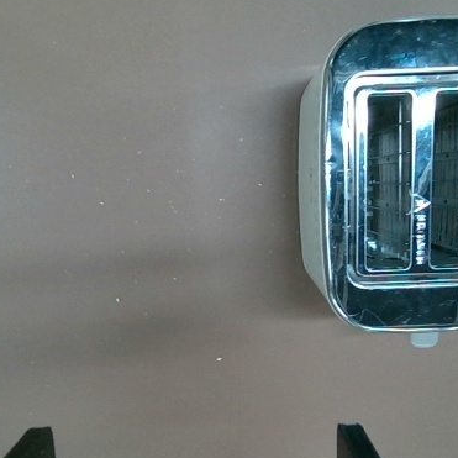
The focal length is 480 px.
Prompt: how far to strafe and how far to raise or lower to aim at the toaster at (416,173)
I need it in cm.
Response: right: 16.0 and up: 10.2

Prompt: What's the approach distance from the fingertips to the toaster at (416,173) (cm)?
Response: 22.0

